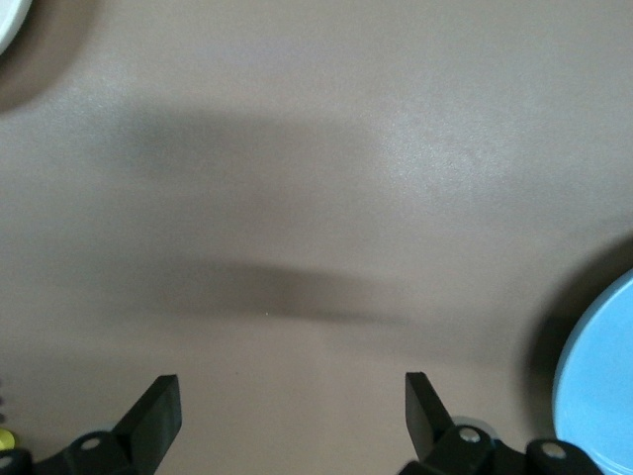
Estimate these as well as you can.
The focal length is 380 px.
I need to point straight at the blue plate located at <600, 380>. How much left/right, how much up/down? Give it in millimeters.
=> right by 189, down by 37
If the hand keeps moving straight where it points, how far until the fingertips are level with the blue plate located at <600, 380>? Give it in millimeters. Leave out the unit.
=> 69
